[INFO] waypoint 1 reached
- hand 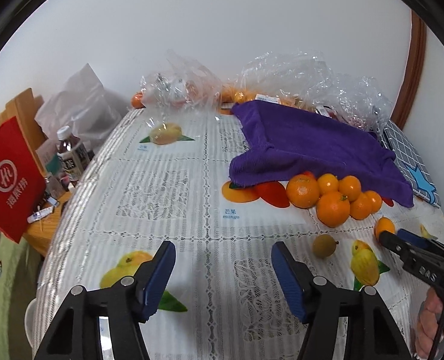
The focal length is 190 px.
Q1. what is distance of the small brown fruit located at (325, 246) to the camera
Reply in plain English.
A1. 5.9 inches or so.

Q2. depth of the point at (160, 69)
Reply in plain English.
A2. Looks like 17.1 inches.

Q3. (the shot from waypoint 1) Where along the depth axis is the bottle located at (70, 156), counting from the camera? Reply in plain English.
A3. The camera is 10.4 inches from the bottle located at (70, 156).

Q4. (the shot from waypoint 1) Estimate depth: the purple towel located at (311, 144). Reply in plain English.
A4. It's roughly 12.4 inches from the lens.

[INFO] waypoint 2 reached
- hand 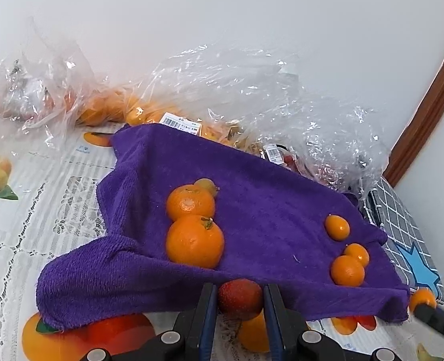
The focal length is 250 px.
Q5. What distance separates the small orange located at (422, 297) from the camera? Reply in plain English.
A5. 5.8 inches.

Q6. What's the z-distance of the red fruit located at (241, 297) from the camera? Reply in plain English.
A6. I'd estimate 3.9 inches.

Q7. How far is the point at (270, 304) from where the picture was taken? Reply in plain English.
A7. Depth: 3.6 inches.

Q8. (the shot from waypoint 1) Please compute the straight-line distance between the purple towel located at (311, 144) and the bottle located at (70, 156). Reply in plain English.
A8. Roughly 18.0 inches in a straight line.

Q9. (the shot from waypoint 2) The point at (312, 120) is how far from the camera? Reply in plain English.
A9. Around 16.5 inches.

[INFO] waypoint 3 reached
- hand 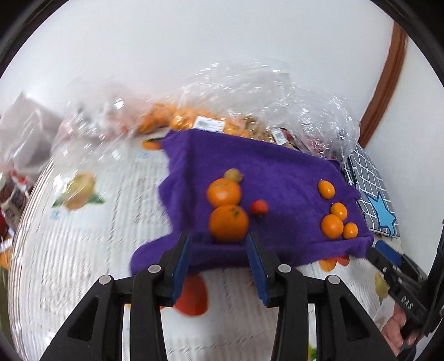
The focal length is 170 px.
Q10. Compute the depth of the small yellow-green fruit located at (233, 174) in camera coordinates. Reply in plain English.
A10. Around 9.3 inches.

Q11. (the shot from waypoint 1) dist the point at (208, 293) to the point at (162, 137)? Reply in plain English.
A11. 9.5 inches

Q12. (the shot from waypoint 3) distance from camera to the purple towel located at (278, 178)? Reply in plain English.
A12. About 11.4 inches from the camera.

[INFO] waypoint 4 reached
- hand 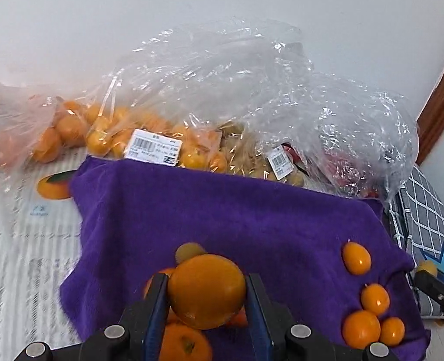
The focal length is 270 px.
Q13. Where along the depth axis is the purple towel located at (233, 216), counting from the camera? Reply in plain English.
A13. 10.8 inches.

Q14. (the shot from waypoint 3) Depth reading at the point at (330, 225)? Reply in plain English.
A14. I'd say 8.4 inches.

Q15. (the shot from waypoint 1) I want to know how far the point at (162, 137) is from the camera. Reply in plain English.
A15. Its depth is about 11.2 inches.

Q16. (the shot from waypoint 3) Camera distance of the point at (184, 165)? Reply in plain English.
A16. Looks like 8.2 inches.

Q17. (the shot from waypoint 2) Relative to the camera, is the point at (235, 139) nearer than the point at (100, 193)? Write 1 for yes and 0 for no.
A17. 0

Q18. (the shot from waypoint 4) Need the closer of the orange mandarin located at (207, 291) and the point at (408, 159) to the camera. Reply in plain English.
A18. The orange mandarin located at (207, 291) is closest.

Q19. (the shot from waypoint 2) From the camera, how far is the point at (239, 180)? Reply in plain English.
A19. It's 12.7 inches away.

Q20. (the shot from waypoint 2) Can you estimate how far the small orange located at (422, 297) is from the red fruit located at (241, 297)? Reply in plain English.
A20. About 7.3 inches, straight-line.

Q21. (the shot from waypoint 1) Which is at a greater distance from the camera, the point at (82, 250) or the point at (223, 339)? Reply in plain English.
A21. The point at (82, 250) is more distant.

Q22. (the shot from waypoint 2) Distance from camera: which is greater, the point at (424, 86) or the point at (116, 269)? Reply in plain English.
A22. It would be the point at (424, 86).

